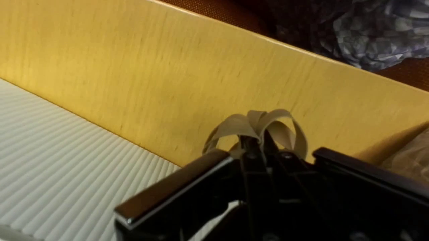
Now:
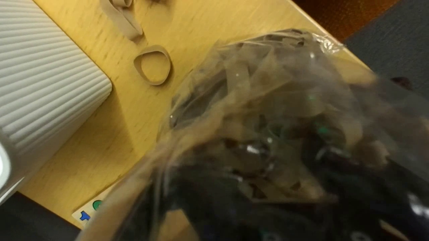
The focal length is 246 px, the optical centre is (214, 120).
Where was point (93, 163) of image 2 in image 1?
out of view
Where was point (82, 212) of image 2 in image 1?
out of view
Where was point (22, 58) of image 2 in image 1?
out of view
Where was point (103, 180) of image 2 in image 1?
out of view
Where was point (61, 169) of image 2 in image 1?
out of view
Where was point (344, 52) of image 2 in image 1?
out of view
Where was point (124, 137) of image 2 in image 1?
out of view
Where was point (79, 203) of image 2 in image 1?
out of view
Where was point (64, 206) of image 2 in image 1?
out of view
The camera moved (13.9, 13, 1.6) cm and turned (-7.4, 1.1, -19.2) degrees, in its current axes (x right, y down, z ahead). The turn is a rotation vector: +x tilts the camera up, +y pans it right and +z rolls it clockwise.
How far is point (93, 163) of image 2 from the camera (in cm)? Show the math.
Same point in image 1: out of view, so can't triangulate
Depth by eye ≈ 35.5 cm
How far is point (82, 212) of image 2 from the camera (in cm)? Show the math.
Same point in image 1: out of view, so can't triangulate
Depth by eye ≈ 38.6 cm
